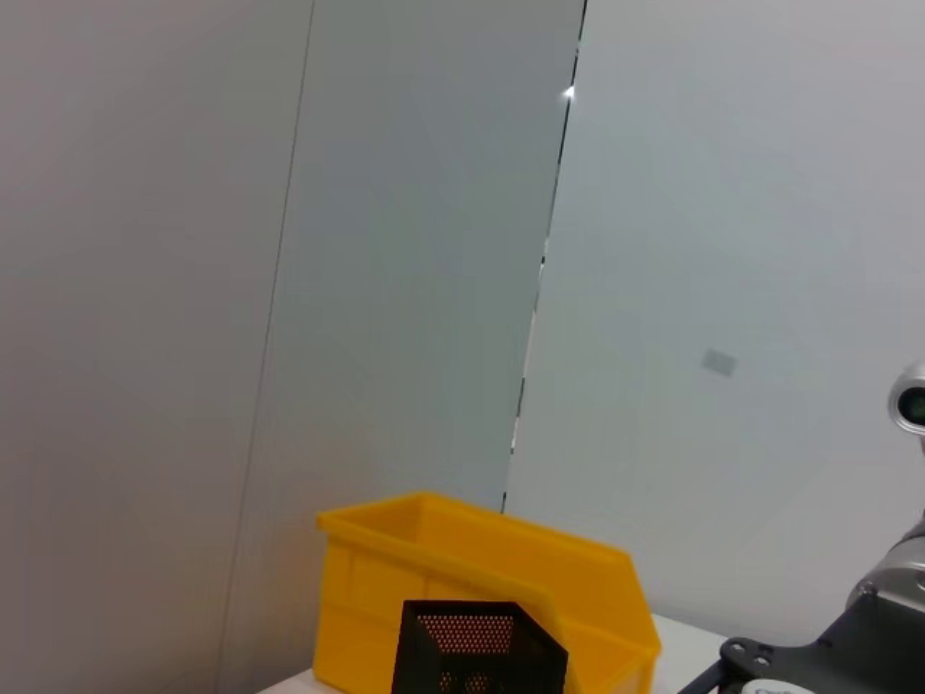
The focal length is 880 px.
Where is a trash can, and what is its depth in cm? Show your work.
Location: (435, 580)
Endpoints: (321, 593), (642, 593)
Span in the image = 642 - 321 = 321 px
Physical span ≈ 22.6 cm
Depth = focal length * physical span / span in the image = 880 * 22.6 / 321 = 62.0 cm
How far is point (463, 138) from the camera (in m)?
0.773
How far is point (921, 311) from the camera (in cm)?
81.5
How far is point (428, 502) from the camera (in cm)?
71.5
